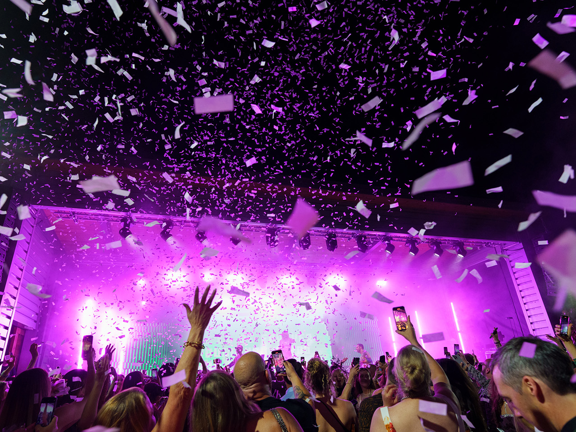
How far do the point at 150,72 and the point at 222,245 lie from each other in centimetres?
752

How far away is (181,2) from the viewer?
14.5 feet

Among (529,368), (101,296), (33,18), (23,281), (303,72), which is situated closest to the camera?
(529,368)

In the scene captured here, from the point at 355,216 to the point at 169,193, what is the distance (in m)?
4.87

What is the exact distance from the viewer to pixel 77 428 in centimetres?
239

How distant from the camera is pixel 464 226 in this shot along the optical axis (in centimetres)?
1076

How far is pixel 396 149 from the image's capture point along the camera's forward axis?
27.4 ft

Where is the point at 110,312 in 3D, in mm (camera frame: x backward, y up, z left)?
(-12118, -3388, 6273)

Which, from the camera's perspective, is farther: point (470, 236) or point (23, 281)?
point (470, 236)

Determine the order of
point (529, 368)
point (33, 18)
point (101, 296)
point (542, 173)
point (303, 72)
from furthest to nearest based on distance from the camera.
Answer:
point (101, 296), point (542, 173), point (303, 72), point (33, 18), point (529, 368)

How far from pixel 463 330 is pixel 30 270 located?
14.7 m

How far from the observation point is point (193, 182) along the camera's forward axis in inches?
324

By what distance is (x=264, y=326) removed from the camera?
576 inches

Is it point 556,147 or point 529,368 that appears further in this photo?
point 556,147

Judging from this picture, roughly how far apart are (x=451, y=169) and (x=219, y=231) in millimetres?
6327

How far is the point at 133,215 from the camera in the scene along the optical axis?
26.5ft

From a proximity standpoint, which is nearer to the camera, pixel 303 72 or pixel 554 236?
pixel 303 72

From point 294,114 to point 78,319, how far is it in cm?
1003

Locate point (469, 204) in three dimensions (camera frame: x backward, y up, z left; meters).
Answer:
(-10.55, 0.35, -5.24)

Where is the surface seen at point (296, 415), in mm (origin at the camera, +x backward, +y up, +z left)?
(-2152, -1213, -48)

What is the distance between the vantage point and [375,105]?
682 centimetres

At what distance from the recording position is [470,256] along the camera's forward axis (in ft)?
44.2

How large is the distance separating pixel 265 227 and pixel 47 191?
5.01 m
